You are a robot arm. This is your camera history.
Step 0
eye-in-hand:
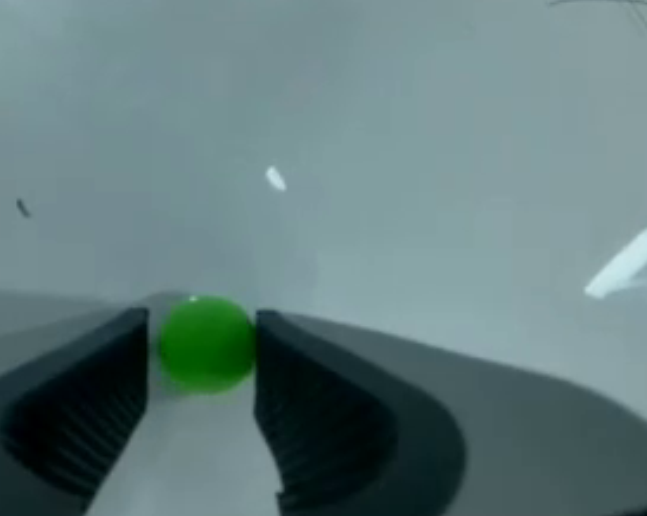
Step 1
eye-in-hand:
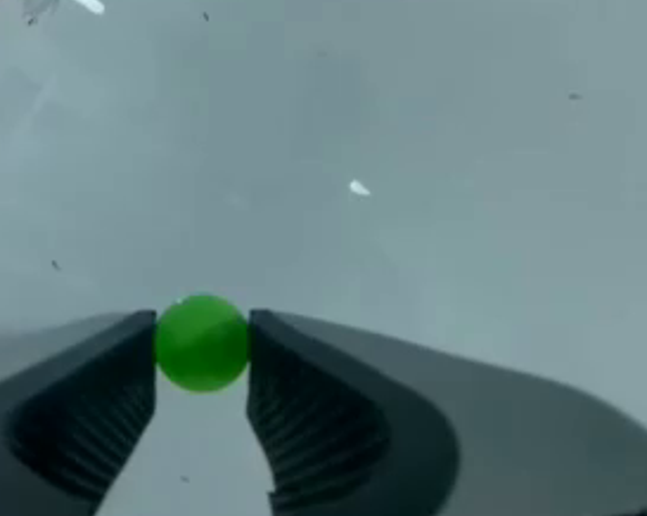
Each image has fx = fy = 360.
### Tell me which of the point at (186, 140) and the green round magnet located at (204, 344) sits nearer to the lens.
The green round magnet located at (204, 344)

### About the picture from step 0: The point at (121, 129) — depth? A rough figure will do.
4 inches

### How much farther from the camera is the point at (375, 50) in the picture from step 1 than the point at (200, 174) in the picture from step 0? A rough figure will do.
3 inches

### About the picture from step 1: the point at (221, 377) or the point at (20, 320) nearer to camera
The point at (221, 377)

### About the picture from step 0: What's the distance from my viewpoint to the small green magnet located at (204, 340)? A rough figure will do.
4 inches

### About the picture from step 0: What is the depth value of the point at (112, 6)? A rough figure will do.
5 inches

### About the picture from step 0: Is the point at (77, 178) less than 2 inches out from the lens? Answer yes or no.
No

